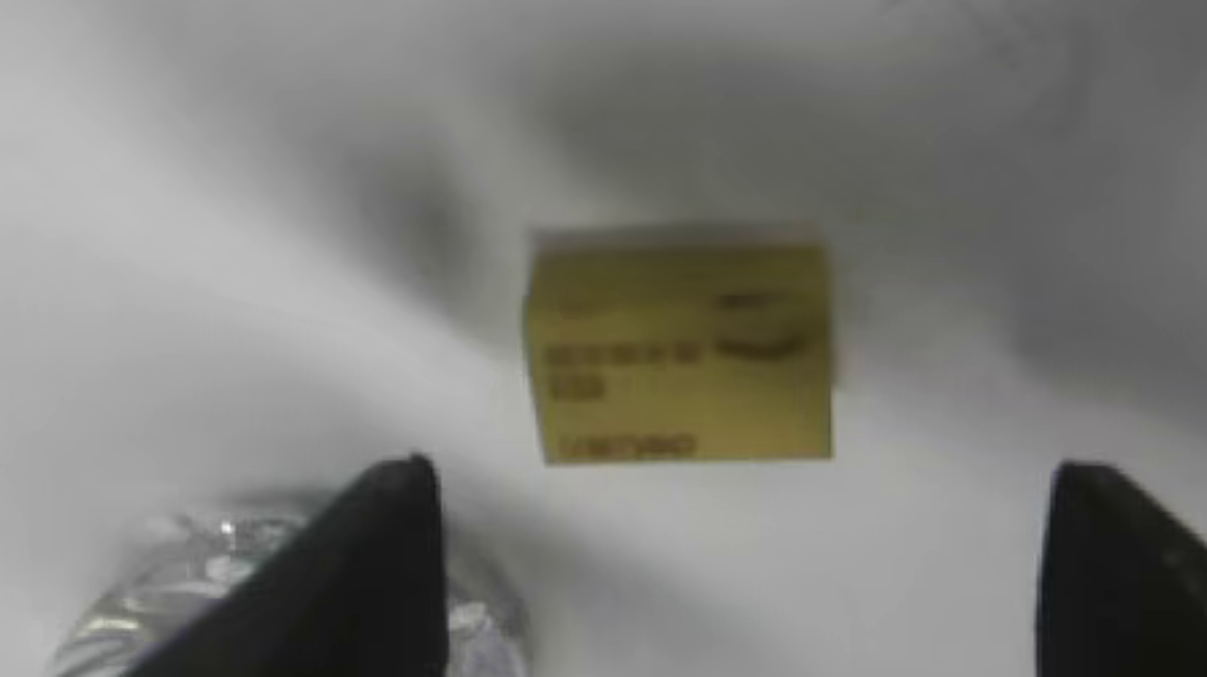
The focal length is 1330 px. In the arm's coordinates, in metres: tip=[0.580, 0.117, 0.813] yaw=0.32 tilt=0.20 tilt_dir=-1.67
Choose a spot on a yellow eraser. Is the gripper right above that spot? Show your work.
Yellow eraser: pixel (683, 347)
Going straight down, the gripper lands at: (754, 401)
Offset right in the image ≈ -0.009 m
Offset up in the image ≈ 0.006 m
Image right, in the arm's axes = (cos(yaw), sin(yaw)) = (cos(0.32), sin(0.32)) = (0.949, 0.315)
Image up, in the arm's axes = (-sin(yaw), cos(yaw)) = (-0.315, 0.949)
Move = offset right × image right + offset up × image up = -0.009 × (0.949, 0.315) + 0.006 × (-0.315, 0.949) = (-0.010, 0.003) m
Goal = tip + move = (0.580, 0.117) + (-0.010, 0.003) = (0.570, 0.120) m
Length of the move = √((-0.010)² + 0.003²) = 0.010 m
Lined up (within 0.02 m)? 0.010 < 0.02, so yes
